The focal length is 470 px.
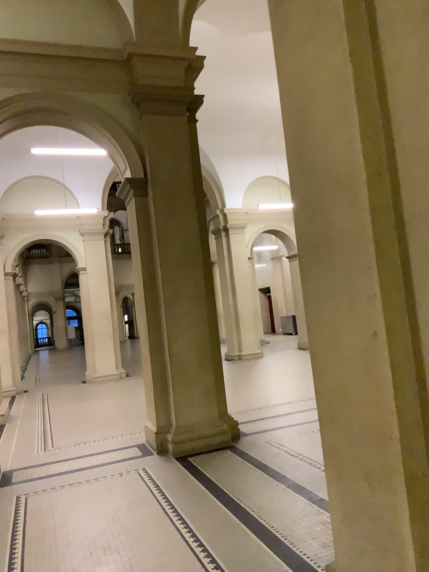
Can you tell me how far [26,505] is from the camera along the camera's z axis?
4195mm

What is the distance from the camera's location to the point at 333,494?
6.86 feet

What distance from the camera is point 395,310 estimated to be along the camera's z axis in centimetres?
173

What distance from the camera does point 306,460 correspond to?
178 inches

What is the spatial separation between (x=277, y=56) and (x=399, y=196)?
0.97 metres

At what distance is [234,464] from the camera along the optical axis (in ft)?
15.1

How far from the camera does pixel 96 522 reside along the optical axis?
3648mm

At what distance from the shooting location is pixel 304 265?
2133mm

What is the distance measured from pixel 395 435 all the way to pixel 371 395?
17cm

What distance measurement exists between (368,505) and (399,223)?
3.59 feet

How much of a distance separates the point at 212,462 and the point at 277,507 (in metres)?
1.30

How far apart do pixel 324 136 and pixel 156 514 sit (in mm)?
3108

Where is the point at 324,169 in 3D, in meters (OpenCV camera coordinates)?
(0.46, -0.46, 1.97)

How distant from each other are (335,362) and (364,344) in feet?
0.70

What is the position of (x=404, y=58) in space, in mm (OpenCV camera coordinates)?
(657, -763, 1633)

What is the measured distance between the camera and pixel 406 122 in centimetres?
165

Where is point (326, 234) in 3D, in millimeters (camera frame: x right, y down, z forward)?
(473, -190, 1993)

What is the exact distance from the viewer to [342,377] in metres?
1.96
